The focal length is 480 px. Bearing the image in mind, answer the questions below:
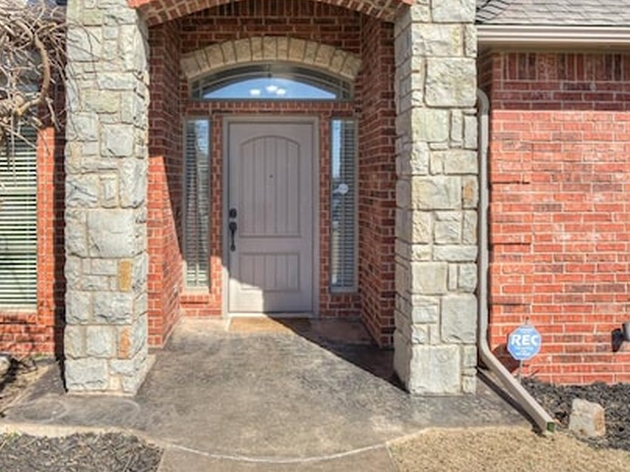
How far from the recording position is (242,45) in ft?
16.7

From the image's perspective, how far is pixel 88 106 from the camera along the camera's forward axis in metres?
3.56

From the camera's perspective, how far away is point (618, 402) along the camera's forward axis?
4.53 metres

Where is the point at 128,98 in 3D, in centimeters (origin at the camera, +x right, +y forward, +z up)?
(-146, 358, 108)

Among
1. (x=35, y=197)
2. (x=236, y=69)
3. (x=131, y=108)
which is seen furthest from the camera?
(x=236, y=69)

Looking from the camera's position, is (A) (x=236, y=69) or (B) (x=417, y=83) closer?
(B) (x=417, y=83)

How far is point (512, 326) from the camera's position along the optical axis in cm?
478

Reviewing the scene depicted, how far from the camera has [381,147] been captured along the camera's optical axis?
4.85 meters

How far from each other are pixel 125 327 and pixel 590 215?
426 centimetres

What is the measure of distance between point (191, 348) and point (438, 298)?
2.46 metres

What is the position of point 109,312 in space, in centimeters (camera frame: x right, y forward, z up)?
(-161, 373, -59)

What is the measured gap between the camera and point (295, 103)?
5494 millimetres

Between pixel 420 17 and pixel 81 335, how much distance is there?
3661mm

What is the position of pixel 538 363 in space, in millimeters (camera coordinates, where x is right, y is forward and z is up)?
(2064, 4860, -1164)

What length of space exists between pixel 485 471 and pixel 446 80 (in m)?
2.75

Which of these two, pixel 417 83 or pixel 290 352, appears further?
pixel 290 352

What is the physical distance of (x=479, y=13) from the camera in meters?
4.35

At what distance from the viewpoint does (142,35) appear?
375 cm

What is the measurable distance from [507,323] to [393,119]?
7.19 feet

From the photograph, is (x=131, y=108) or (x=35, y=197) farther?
(x=35, y=197)

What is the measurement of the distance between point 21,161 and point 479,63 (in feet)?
15.2

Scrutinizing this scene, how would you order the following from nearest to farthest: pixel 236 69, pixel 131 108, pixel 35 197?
pixel 131 108, pixel 35 197, pixel 236 69

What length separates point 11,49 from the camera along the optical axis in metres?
2.65
